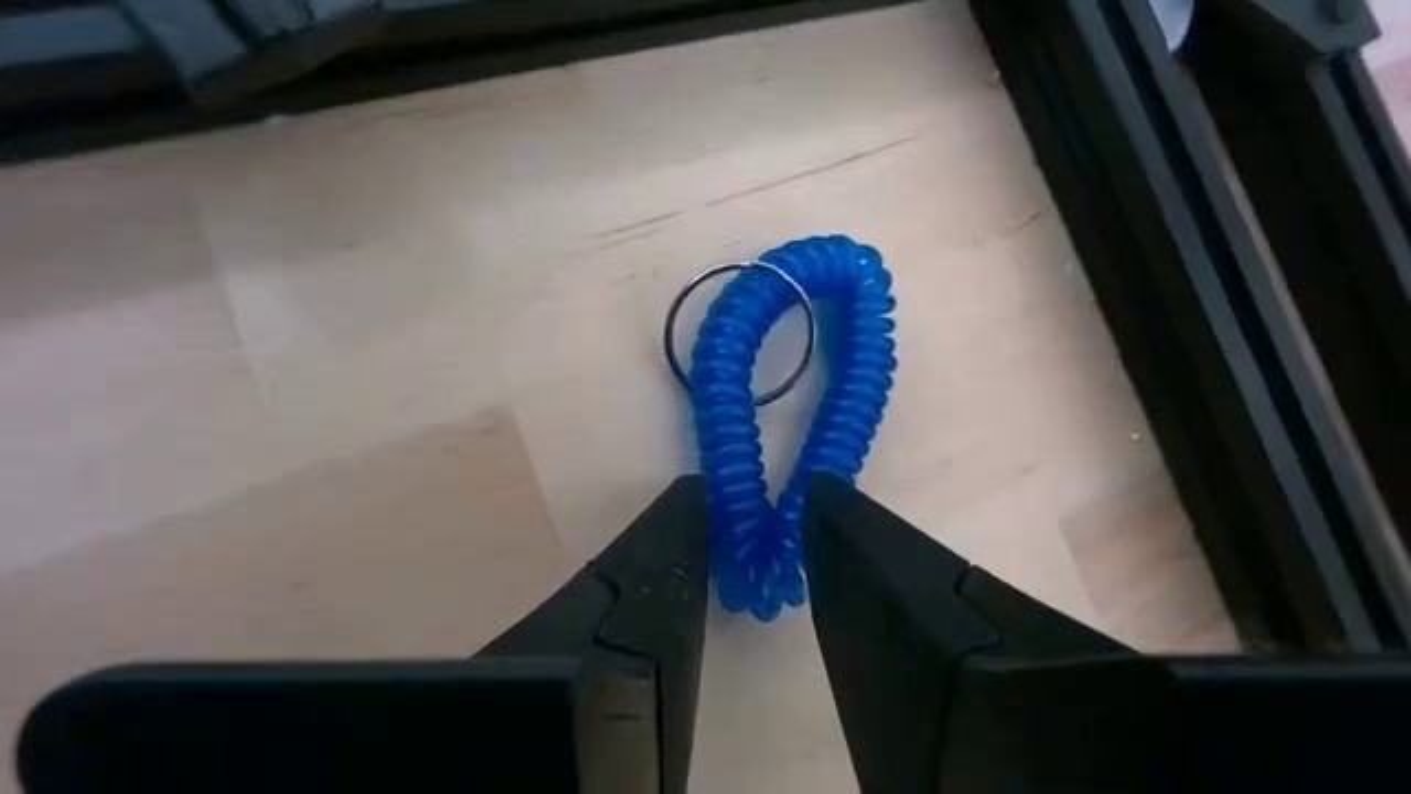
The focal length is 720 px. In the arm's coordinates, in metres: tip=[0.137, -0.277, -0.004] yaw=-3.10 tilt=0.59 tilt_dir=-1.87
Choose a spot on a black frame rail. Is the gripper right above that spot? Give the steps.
Black frame rail: at (1251, 298)
Where the gripper would land: (771, 513)
Offset right in the picture ≈ 0.092 m
Offset up in the picture ≈ 0.039 m
Picture right, in the arm's axes = (cos(yaw), sin(yaw)) = (cos(-3.10), sin(-3.10)) = (-0.999, -0.042)
Picture up, in the arm's axes = (-sin(yaw), cos(yaw)) = (0.042, -0.999)
Move = offset right × picture right + offset up × picture up = 0.092 × (-0.999, -0.042) + 0.039 × (0.042, -0.999) = (-0.090, -0.043) m
Goal = tip + move = (0.137, -0.277) + (-0.090, -0.043) = (0.047, -0.320) m
Length of the move = √((-0.090)² + (-0.043)²) = 0.100 m
Lined up (within 0.02 m)? 0.100 ≥ 0.02, so no
